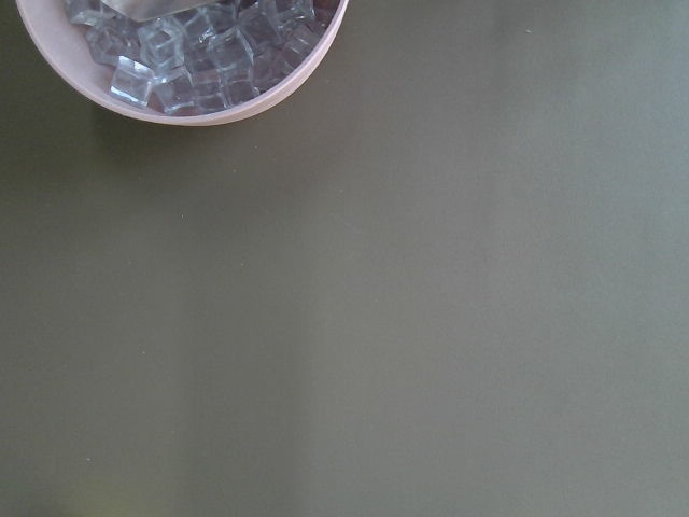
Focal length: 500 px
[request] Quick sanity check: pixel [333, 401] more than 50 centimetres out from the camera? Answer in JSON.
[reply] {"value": false}
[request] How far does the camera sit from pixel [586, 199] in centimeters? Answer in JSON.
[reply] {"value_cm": 36.1}
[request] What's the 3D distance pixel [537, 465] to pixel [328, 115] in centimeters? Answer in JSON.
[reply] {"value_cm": 30.1}
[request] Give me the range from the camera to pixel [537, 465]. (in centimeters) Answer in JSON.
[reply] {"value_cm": 36.7}
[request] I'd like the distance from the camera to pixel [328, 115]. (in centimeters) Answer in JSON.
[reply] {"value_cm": 36.9}
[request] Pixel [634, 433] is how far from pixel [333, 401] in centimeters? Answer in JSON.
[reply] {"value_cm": 22.2}
